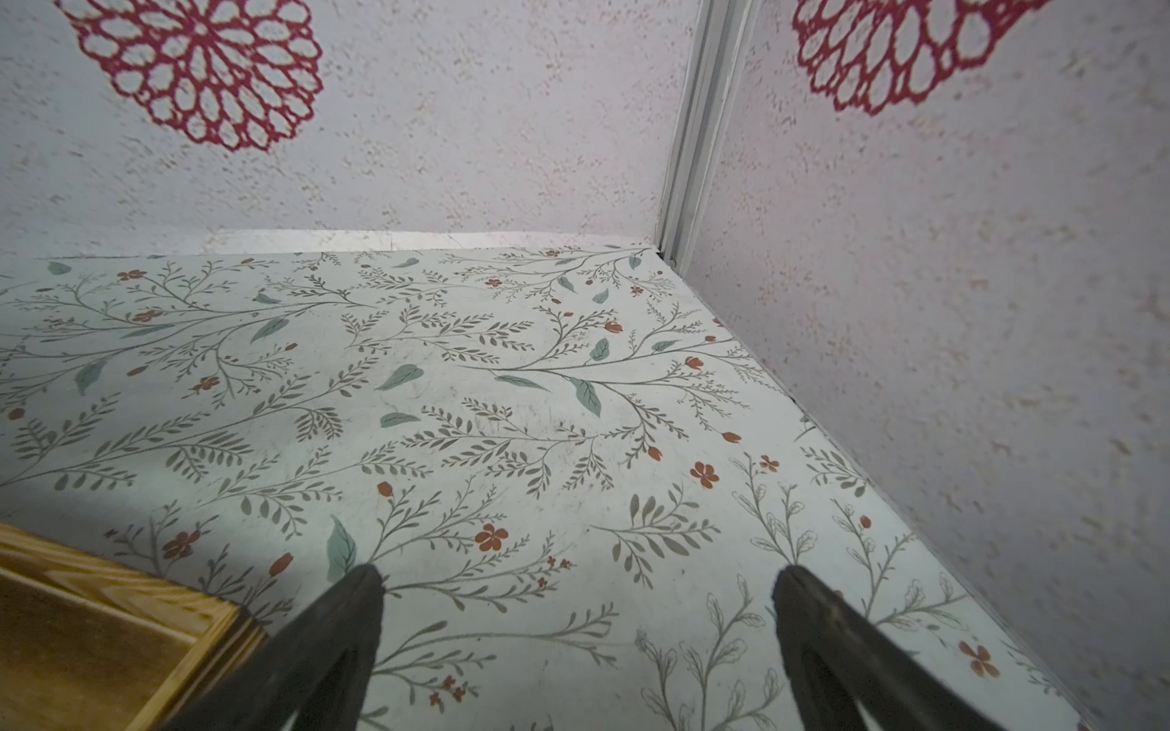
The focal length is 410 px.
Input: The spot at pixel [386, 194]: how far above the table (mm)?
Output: 39mm.
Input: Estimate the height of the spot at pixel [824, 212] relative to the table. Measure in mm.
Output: 97mm.
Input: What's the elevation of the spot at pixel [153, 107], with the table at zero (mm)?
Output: 104mm.
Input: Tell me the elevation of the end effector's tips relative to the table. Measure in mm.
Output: 93mm.
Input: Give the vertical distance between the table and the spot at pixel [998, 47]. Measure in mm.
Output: 205mm.
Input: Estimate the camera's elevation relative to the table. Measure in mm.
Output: 190mm.
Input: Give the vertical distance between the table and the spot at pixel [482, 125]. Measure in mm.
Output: 105mm.
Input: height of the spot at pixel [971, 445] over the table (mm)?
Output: 21mm.
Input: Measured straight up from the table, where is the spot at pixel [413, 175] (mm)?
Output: 57mm.
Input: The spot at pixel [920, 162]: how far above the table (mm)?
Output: 147mm.
